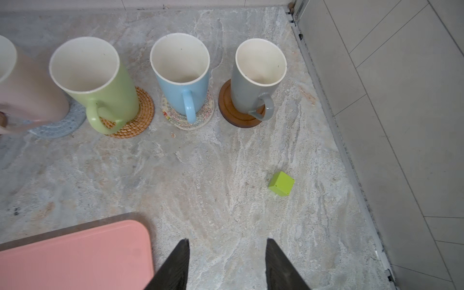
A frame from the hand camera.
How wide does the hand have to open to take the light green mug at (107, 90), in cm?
About 7.5 cm.

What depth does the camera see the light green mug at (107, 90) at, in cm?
About 21.4 cm.

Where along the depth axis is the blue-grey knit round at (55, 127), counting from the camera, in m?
About 0.288 m.

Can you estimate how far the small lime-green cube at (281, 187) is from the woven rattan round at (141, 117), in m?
About 0.285 m.

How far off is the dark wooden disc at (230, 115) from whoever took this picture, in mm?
About 328 mm.

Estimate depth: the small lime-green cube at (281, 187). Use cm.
About 28.4 cm.

